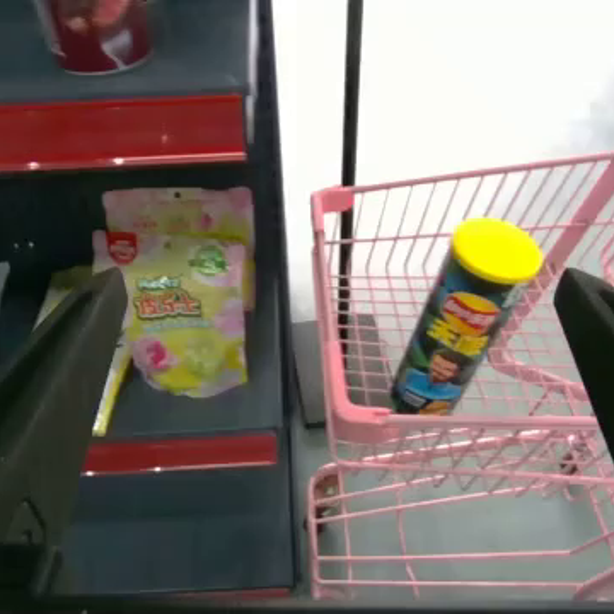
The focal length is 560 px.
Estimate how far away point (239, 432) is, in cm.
65.3
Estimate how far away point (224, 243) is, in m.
0.58
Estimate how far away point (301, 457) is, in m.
1.12
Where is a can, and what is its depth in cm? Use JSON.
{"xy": [495, 256], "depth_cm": 41.2}
